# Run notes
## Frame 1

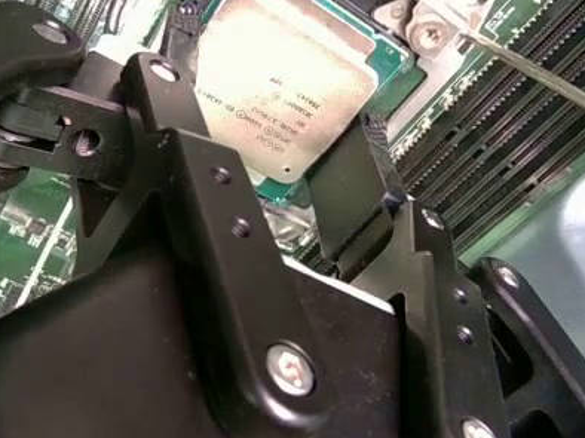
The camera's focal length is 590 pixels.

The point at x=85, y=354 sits 6.2 cm from the camera.
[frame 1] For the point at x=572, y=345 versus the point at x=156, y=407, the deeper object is the point at x=572, y=345.
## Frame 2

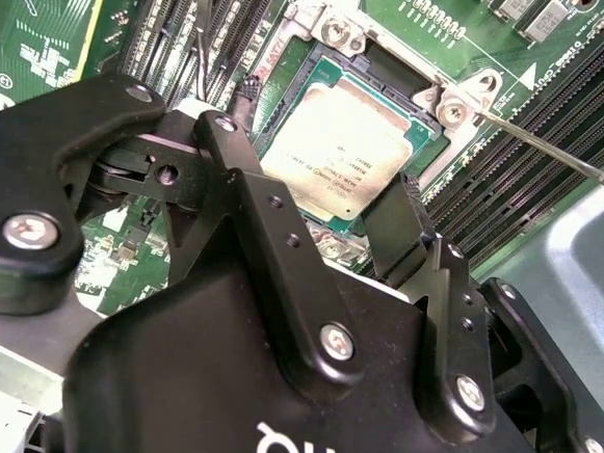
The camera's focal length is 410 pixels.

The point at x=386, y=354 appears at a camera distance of 8.2 cm.
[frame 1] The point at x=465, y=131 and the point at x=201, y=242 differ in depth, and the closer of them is the point at x=201, y=242.
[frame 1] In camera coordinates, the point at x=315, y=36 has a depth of 13.9 cm.
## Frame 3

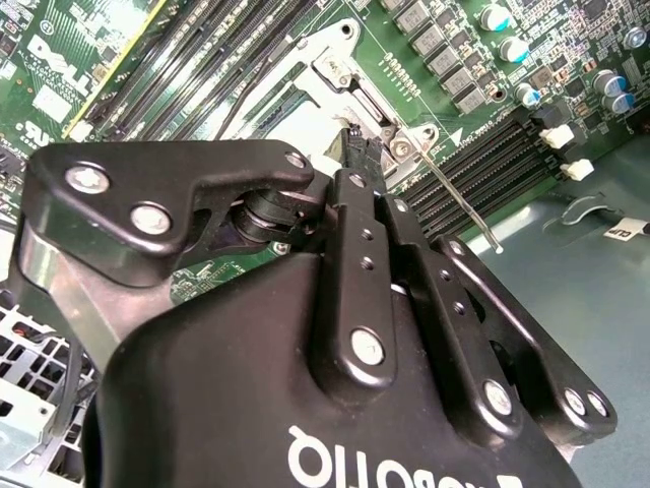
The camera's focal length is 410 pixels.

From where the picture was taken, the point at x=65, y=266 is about 7.0 cm away.
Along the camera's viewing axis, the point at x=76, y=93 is 17.4 cm out.
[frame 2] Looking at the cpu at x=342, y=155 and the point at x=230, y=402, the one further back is the cpu at x=342, y=155.
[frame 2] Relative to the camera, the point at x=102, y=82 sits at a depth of 10.0 cm.
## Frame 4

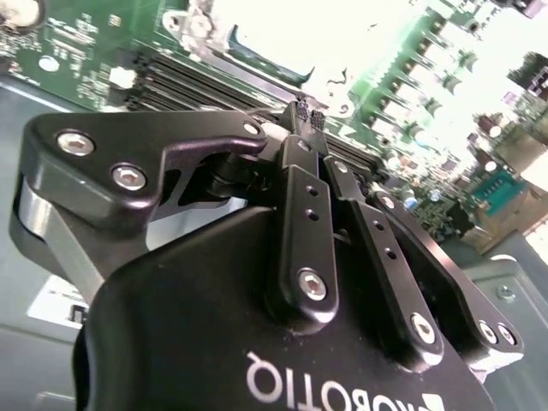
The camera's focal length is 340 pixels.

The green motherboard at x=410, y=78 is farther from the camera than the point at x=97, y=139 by 8.6 cm.
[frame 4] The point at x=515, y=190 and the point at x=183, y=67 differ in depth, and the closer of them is the point at x=183, y=67.
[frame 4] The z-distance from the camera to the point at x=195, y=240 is 7.7 cm.
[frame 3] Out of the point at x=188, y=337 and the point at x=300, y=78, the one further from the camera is the point at x=300, y=78.
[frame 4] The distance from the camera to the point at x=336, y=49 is 15.8 cm.
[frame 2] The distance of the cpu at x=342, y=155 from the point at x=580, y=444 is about 10.0 cm.
